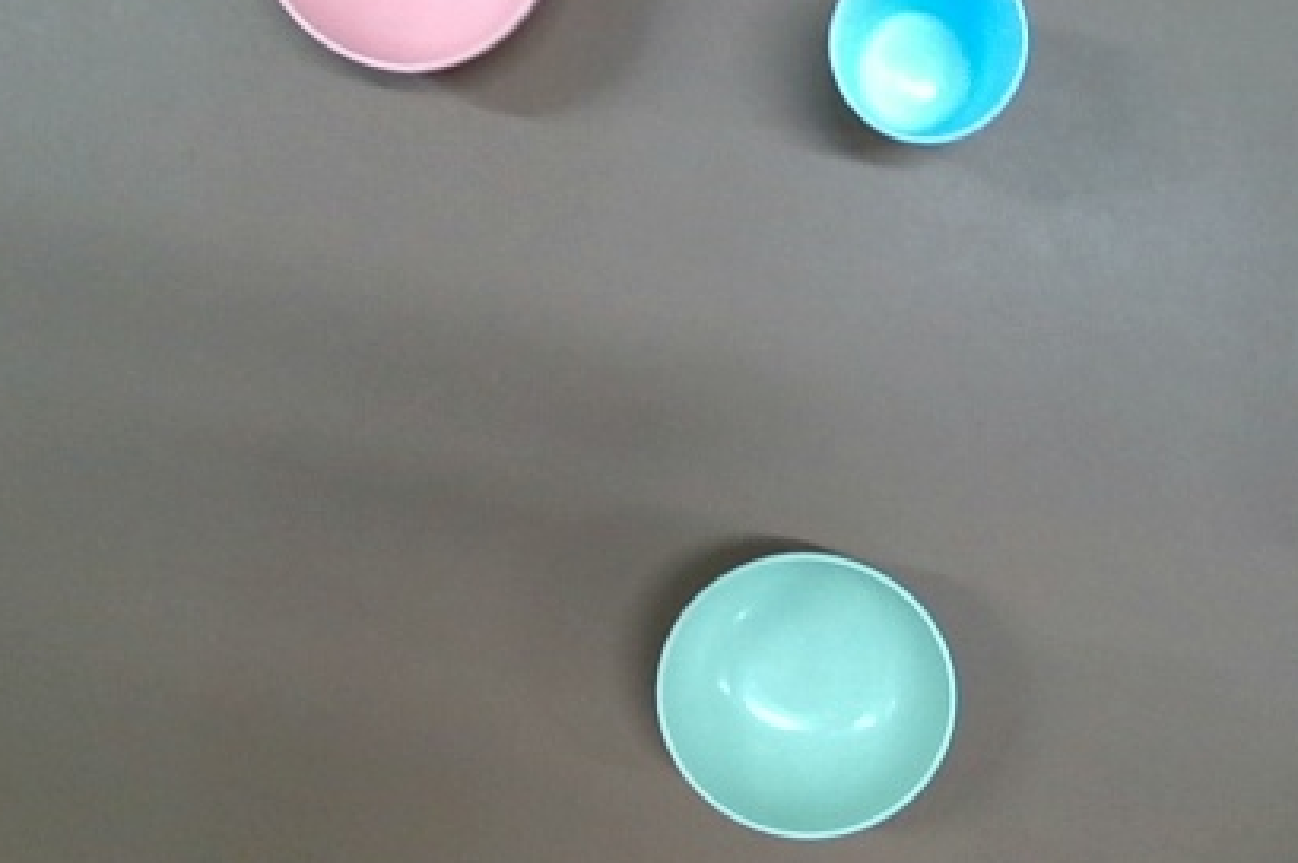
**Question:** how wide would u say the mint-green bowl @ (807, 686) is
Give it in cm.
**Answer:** About 13.6 cm

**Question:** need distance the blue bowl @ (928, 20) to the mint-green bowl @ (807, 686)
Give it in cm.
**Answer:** About 31.4 cm

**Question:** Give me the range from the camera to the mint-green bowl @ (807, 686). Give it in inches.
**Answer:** About 23.5 in

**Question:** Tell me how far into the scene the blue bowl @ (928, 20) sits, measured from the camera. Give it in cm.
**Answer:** About 54.5 cm

